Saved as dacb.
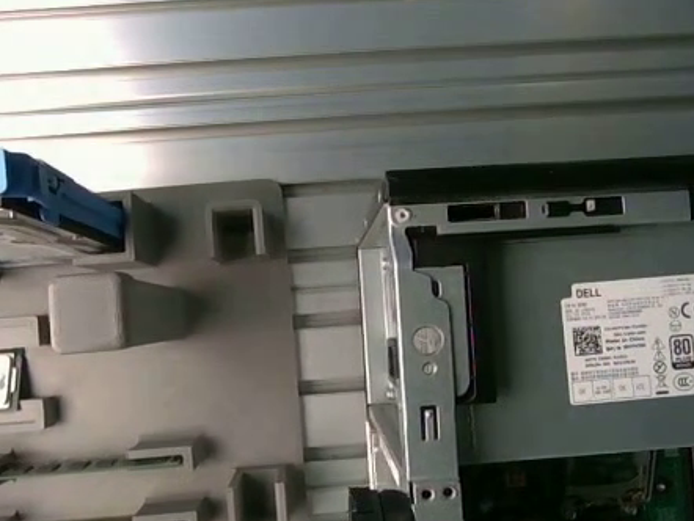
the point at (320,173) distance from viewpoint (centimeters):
38.0
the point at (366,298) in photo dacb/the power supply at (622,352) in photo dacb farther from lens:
point at (366,298) in photo dacb
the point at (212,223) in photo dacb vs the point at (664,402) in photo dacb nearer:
point at (664,402) in photo dacb
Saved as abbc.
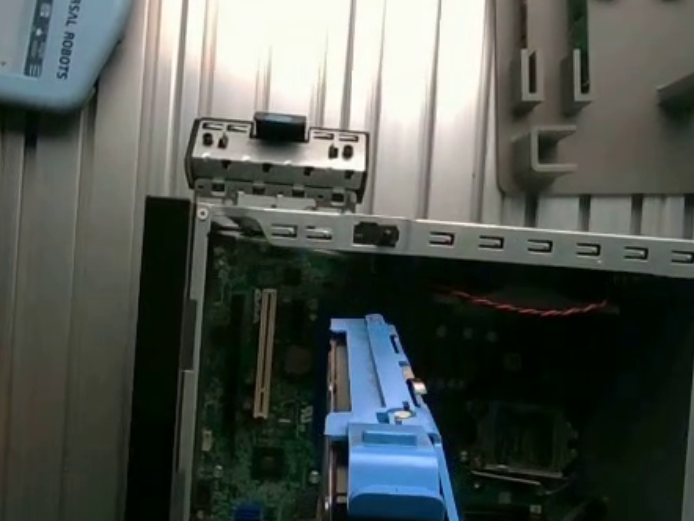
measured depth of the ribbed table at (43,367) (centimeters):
43.0
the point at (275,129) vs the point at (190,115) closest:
point at (275,129)
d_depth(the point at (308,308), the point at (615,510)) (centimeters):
6.5
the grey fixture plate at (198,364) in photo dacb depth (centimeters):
36.2
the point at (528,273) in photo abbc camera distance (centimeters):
28.9
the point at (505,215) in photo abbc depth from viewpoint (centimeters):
44.8
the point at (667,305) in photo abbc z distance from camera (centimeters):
32.1
